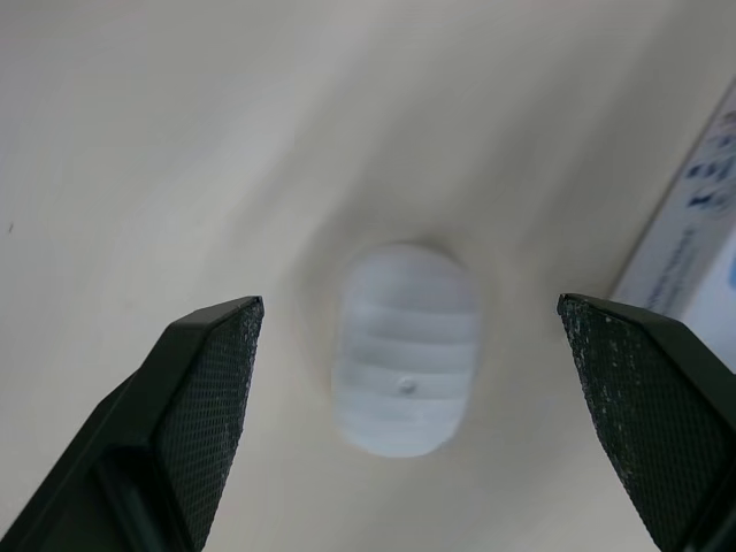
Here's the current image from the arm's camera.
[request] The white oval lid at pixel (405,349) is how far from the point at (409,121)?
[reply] 67 mm.
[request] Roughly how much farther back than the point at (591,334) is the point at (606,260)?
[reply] 48 mm.
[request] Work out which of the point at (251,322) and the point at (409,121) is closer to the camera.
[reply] The point at (251,322).
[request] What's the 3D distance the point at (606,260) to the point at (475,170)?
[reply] 49 mm.
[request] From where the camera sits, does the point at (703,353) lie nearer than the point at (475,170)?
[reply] Yes.
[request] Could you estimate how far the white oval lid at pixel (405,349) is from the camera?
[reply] 132 mm.
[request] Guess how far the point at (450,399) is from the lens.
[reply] 129 mm.
